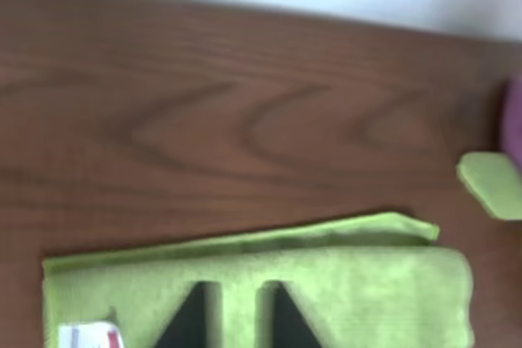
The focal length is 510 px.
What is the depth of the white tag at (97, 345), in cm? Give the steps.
Physical size ≈ 3.2 cm
Edge pixels: (58, 345), (122, 345)
Size in pixels = 122 - 58 = 64 px
Distance from the camera = focal length · physical size / size in pixels = 510 · 3.2 / 64 = 25.5 cm
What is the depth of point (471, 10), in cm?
50.9
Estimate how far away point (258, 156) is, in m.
0.373
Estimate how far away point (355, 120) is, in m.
0.426
